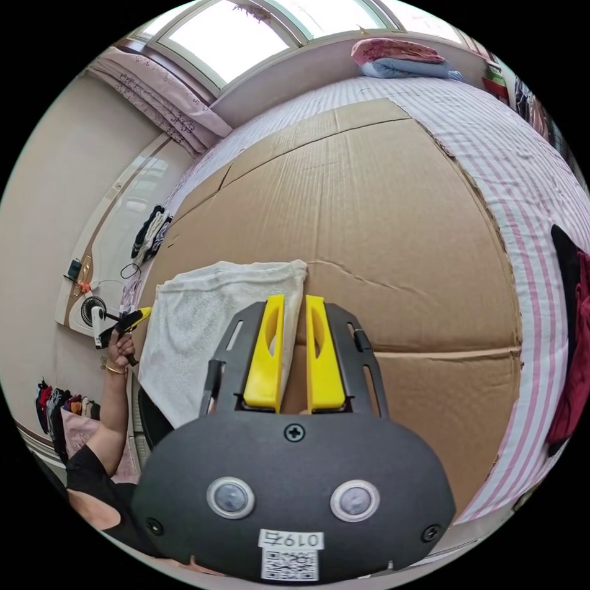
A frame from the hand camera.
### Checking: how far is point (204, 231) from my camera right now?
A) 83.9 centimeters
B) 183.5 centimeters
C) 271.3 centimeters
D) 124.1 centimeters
D) 124.1 centimeters

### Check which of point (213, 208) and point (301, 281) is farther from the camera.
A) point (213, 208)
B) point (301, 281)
A) point (213, 208)

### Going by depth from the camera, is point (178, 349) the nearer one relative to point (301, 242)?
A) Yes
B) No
B) No

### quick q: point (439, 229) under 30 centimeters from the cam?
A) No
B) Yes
A) No

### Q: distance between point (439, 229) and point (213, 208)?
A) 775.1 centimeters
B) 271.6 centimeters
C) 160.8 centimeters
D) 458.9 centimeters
C) 160.8 centimeters

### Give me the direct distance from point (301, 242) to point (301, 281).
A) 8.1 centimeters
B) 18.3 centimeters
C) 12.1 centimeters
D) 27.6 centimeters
B) 18.3 centimeters

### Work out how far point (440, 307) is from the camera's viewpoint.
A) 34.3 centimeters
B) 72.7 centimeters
A) 34.3 centimeters

